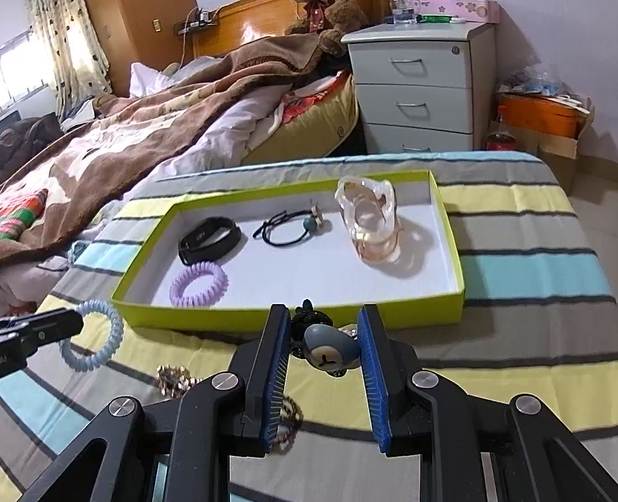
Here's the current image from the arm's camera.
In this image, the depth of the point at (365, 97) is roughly 1.02 m.
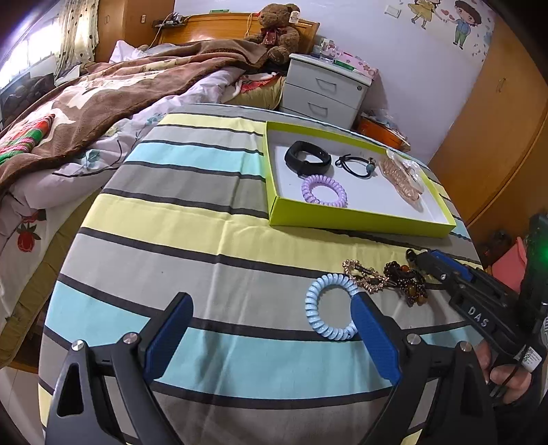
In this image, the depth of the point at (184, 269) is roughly 0.15 m.
